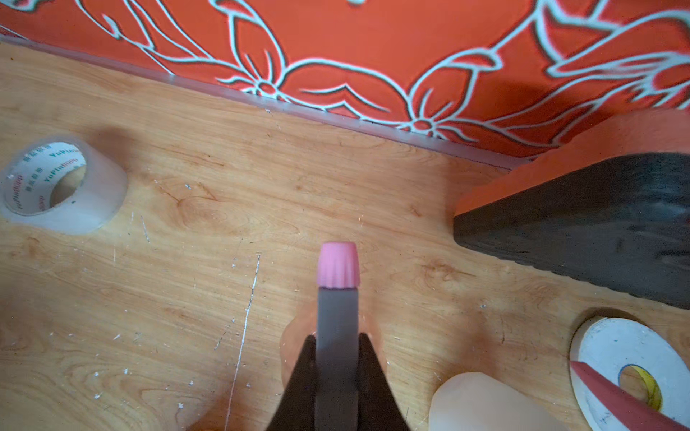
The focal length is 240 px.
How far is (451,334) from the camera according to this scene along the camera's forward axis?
0.26 metres

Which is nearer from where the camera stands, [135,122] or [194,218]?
[194,218]

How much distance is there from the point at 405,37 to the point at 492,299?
281 millimetres

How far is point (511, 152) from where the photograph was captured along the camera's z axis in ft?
1.13

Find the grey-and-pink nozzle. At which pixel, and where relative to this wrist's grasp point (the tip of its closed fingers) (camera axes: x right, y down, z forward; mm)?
(337, 298), offset (0, -24, -18)

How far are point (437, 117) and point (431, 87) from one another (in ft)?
0.15

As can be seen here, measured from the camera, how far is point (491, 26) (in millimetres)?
224

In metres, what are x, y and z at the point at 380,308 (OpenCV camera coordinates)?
(0.047, 0.100, 0.263)

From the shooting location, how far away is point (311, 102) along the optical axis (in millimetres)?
358

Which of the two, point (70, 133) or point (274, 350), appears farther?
point (70, 133)

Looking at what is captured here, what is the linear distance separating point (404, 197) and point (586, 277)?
0.20 metres

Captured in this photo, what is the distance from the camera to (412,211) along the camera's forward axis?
0.30 metres

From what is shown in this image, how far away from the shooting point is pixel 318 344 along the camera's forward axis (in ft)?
0.24

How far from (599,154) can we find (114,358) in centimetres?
40.9

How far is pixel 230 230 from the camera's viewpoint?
0.28 metres

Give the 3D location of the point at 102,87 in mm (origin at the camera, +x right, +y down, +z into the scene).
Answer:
(-336, -164, 344)

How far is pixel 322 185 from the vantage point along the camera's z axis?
0.31m
